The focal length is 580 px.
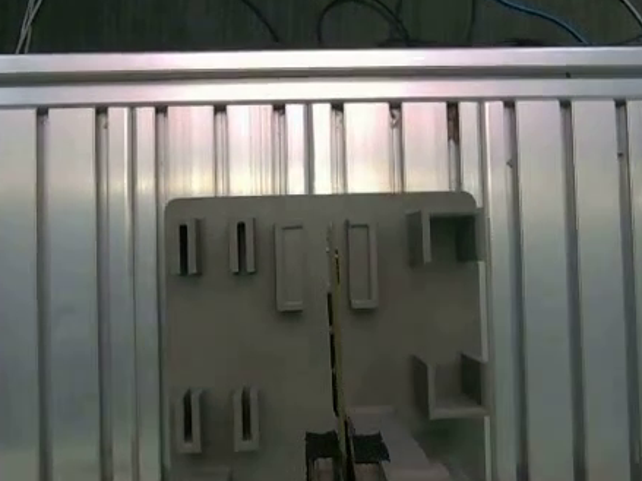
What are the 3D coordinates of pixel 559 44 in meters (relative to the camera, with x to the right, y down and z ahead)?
(0.523, -0.431, 1.277)

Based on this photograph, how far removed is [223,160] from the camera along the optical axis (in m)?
0.392

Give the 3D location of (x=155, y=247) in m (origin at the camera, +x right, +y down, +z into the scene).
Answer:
(-0.111, 0.005, 0.386)

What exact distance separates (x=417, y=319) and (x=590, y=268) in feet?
0.415

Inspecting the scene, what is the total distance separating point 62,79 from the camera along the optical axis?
390 mm

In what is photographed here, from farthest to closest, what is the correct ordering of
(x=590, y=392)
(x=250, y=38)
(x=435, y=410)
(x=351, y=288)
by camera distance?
(x=250, y=38) → (x=590, y=392) → (x=351, y=288) → (x=435, y=410)

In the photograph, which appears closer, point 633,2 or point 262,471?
point 262,471

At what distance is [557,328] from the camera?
398 millimetres

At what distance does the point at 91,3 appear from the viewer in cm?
121.7

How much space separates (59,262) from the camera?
38.1 centimetres

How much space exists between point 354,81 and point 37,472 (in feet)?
1.105

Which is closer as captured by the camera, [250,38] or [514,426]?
[514,426]

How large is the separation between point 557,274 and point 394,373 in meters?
0.132

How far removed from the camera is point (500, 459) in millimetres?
392

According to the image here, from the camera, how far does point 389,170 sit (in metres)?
0.396

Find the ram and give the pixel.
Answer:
(338,332)

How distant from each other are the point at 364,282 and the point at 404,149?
96 mm

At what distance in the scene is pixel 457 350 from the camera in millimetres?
386
